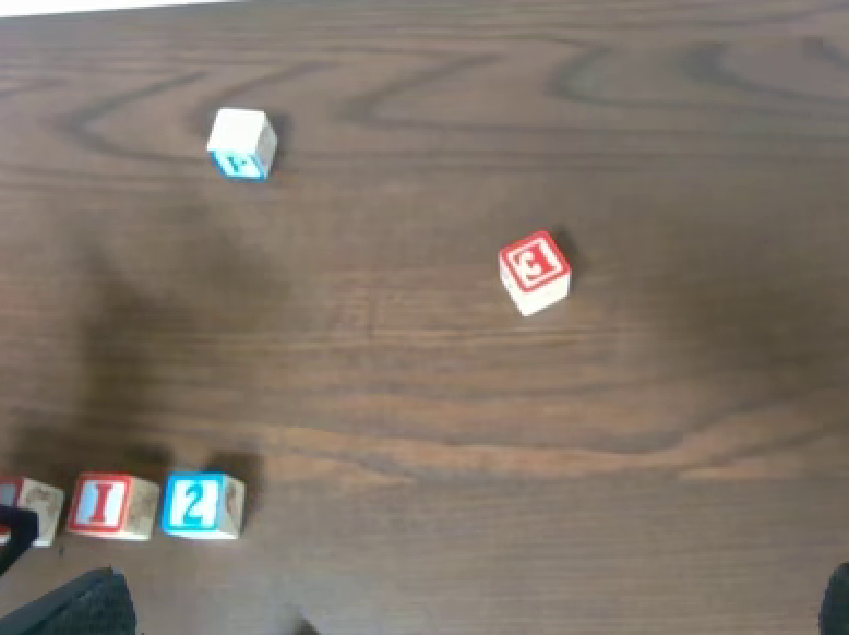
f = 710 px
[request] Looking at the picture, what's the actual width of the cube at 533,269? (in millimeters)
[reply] roughly 35 mm
